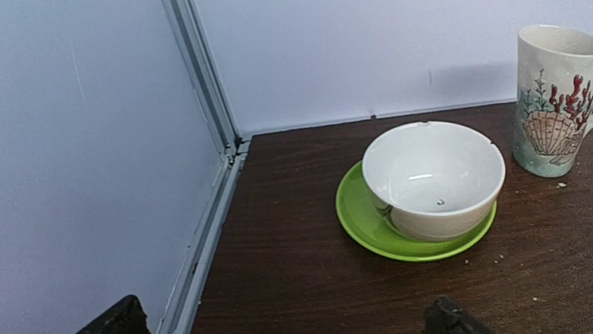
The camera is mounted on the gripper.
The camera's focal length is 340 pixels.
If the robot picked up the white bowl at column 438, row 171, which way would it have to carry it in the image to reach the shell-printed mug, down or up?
up
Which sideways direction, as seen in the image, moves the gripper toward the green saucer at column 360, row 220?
right
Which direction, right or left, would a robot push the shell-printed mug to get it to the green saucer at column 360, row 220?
left
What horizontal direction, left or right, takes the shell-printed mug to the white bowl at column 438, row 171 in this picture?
left
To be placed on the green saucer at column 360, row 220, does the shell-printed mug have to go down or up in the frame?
down
